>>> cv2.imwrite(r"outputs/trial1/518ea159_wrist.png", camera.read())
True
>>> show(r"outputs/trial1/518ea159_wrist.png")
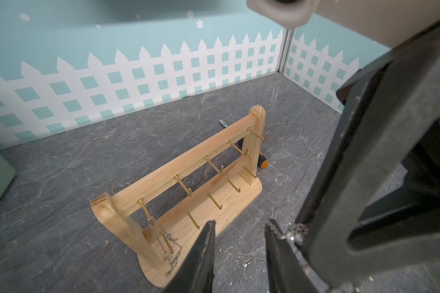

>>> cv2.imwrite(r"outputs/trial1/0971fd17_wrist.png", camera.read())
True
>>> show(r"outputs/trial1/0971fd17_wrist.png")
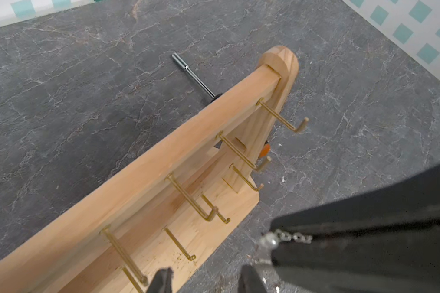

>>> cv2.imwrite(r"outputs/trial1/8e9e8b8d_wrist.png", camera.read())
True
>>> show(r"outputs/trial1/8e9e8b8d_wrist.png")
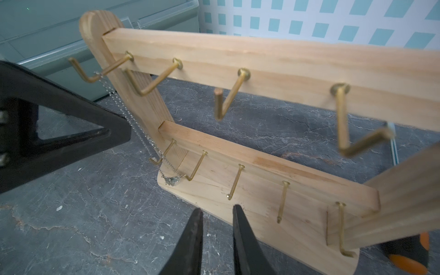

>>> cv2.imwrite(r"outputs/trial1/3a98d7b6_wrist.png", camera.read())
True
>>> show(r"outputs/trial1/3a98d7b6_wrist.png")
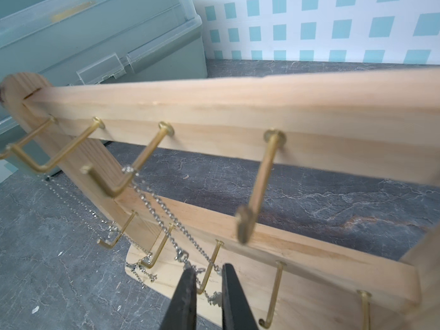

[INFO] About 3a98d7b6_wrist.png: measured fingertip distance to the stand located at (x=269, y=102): 7.8cm
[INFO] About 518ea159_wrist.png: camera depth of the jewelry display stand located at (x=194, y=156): 20.4cm
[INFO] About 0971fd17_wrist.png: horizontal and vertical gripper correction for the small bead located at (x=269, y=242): right 2.0cm; up 1.7cm
